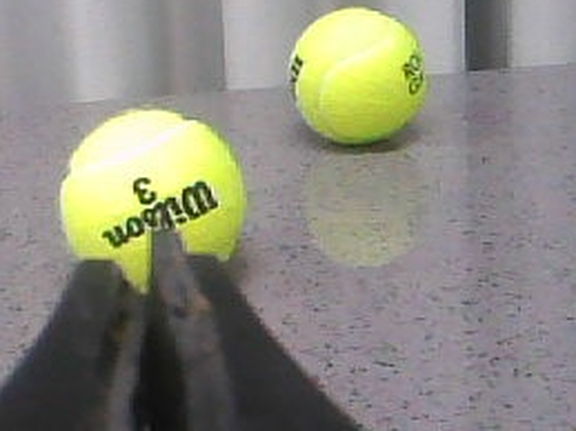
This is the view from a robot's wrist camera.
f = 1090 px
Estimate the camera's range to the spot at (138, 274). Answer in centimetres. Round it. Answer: 37 centimetres from the camera.
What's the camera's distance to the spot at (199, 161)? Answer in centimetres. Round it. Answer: 38 centimetres from the camera.
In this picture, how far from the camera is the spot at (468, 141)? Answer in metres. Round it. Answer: Its depth is about 0.55 metres.
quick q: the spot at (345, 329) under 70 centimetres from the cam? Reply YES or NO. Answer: YES.
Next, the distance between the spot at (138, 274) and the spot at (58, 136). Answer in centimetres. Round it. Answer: approx 24 centimetres
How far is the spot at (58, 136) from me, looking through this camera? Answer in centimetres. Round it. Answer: I'd say 60 centimetres.
